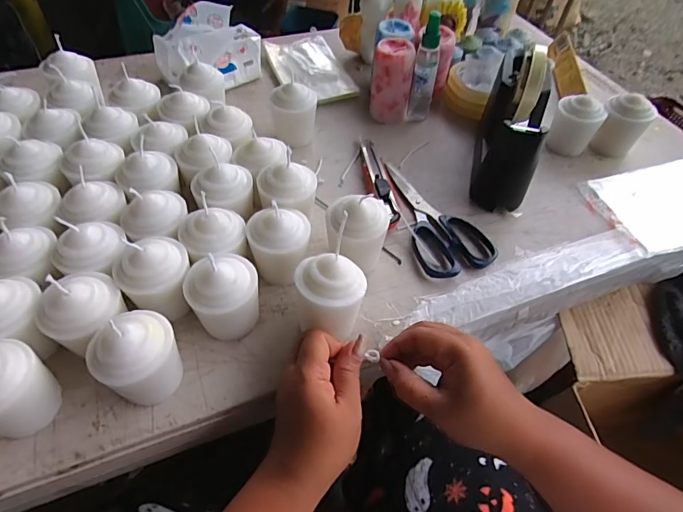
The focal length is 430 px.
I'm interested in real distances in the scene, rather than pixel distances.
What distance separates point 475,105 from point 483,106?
13 mm

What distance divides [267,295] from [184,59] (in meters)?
0.357

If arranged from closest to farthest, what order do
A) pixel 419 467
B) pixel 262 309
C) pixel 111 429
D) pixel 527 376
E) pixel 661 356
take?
1. pixel 111 429
2. pixel 262 309
3. pixel 419 467
4. pixel 661 356
5. pixel 527 376

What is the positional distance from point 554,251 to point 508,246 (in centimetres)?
4.8

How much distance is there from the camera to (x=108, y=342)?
0.295 metres

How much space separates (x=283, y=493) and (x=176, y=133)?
0.372 m

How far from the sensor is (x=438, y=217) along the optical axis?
0.471 meters

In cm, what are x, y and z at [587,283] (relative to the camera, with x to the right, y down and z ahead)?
(25.3, 2.8, 44.3)

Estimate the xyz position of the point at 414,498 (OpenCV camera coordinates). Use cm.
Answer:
(7.4, 24.6, 43.5)

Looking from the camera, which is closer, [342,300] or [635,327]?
[342,300]

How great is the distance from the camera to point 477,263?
436 mm

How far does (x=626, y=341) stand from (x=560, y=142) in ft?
0.848

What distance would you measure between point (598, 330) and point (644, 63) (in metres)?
2.428

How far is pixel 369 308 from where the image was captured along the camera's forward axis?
40.2cm

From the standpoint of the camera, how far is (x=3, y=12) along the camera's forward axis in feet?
4.683

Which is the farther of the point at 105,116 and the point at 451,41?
the point at 451,41

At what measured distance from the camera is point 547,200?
0.503m

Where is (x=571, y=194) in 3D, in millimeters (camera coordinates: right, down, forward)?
(273, -73, 511)

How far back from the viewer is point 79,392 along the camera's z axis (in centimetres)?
34.1

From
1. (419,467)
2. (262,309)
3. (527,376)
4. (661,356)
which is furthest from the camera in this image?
(527,376)

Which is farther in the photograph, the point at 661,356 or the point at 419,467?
the point at 661,356

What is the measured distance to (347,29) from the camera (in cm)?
67.2

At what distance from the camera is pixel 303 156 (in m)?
0.548
